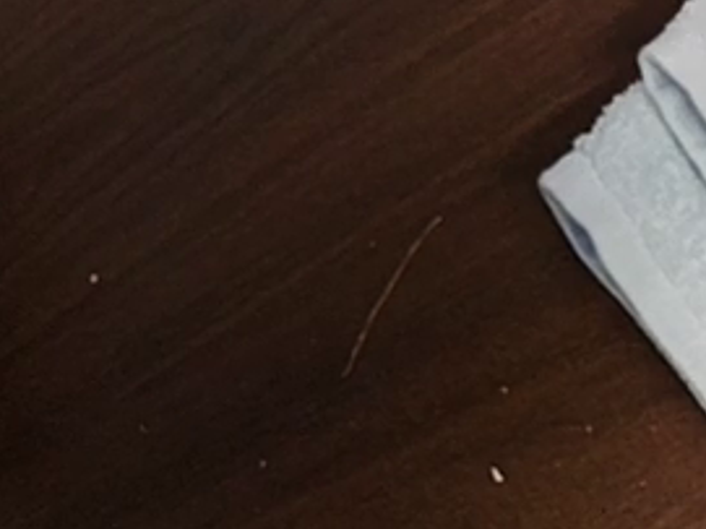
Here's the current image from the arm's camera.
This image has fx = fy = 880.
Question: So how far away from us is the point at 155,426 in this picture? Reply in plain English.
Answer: In camera coordinates, the point at 155,426 has a depth of 278 mm.

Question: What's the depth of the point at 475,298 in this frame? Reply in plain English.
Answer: From the lens, the point at 475,298 is about 251 mm away.

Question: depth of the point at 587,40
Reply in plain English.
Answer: From the viewpoint of this photo, the point at 587,40 is 256 mm away.

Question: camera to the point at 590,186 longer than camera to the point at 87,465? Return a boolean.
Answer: false

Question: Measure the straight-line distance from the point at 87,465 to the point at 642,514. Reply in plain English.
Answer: In the real scene, the point at 87,465 and the point at 642,514 are separated by 178 mm, point to point.

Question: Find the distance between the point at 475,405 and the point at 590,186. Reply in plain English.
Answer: The point at 590,186 lies at a distance from the point at 475,405 of about 70 mm.

